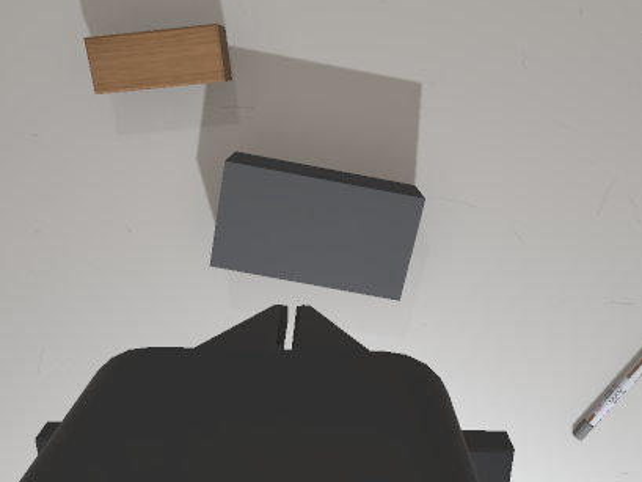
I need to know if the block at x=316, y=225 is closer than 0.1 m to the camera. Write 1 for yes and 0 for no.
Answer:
0
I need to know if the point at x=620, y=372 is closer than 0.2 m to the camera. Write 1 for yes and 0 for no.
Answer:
0
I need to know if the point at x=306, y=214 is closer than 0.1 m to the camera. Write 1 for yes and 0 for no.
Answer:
0
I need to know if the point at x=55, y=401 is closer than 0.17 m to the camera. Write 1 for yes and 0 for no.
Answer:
0
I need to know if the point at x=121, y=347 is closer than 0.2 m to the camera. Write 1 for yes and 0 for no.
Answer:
0
